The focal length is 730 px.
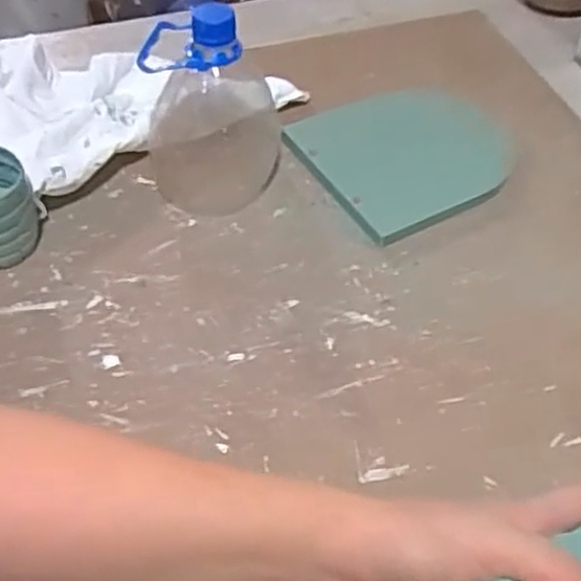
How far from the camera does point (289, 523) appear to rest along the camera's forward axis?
0.295 m

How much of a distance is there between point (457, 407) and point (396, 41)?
1.389ft

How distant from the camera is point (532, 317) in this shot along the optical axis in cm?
53.6

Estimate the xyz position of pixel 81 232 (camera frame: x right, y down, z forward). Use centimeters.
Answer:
(-16.4, -4.4, 57.3)

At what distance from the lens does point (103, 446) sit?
295 millimetres

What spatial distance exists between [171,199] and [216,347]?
5.97 inches

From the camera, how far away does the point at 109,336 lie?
0.503 metres

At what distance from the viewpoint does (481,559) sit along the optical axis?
0.911 feet

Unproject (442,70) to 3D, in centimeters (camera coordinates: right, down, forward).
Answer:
(14.4, -20.7, 72.6)

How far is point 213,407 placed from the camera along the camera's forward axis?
0.476 metres

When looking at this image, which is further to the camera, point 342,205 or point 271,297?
point 342,205

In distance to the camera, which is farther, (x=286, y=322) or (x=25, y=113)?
(x=25, y=113)

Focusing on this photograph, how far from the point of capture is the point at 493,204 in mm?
612

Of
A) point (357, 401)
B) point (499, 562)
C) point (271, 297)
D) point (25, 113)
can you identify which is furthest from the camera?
point (25, 113)

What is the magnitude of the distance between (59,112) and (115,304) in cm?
19.8

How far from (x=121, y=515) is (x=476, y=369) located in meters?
0.294

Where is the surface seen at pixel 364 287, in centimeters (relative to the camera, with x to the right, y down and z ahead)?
(5.5, -0.1, 54.7)

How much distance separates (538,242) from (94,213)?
35.4cm

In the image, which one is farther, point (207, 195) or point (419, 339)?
point (207, 195)

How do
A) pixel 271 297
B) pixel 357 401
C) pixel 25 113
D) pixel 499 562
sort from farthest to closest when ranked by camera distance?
pixel 25 113
pixel 271 297
pixel 357 401
pixel 499 562

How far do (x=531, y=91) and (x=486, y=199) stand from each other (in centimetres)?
16.4

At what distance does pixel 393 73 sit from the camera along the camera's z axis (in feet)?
2.405

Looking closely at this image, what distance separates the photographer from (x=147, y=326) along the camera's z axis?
0.512m
